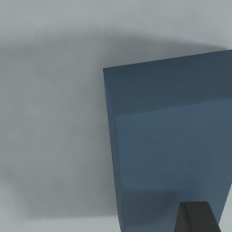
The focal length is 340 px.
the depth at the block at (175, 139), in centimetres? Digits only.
9.0
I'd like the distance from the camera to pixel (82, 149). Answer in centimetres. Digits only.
11.5
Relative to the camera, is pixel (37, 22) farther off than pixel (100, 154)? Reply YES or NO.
NO
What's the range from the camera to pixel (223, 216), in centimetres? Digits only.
16.5
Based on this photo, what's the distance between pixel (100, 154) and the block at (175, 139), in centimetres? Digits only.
3.6
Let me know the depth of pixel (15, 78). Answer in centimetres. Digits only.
9.2
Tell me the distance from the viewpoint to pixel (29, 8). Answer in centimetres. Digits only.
8.0
